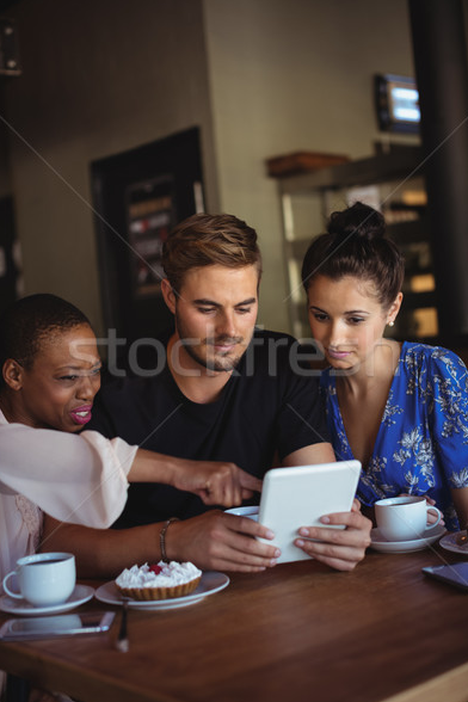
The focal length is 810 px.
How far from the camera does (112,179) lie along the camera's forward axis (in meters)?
5.28

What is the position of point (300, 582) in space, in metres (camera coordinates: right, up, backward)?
(0.11, -0.40, -1.39)

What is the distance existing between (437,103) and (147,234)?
81.0 inches

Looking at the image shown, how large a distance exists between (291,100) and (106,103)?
3.91 ft

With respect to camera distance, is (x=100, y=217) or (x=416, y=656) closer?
(x=416, y=656)

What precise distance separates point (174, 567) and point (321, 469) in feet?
0.95

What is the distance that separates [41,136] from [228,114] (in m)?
1.72

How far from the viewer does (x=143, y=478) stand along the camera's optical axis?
1.43m

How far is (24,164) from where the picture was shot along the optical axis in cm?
589

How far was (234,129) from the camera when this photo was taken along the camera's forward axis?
465cm

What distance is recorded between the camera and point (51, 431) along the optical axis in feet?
4.73

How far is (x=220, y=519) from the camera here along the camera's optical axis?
1446 mm

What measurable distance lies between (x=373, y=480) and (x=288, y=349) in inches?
15.9

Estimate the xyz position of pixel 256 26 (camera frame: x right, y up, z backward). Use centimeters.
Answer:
(13, 192, -479)

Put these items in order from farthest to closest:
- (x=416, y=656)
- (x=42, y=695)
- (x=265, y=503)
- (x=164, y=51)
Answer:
(x=164, y=51) → (x=42, y=695) → (x=265, y=503) → (x=416, y=656)

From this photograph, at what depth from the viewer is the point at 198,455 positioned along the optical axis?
6.24 ft

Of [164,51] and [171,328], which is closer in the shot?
[171,328]

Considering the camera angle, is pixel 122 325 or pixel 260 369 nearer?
pixel 260 369

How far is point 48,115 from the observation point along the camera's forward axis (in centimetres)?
562

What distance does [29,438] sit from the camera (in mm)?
1431

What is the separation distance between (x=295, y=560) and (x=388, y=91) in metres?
4.79

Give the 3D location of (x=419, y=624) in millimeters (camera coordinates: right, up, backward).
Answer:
(261, -385, -1132)

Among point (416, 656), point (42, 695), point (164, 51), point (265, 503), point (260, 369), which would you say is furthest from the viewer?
point (164, 51)
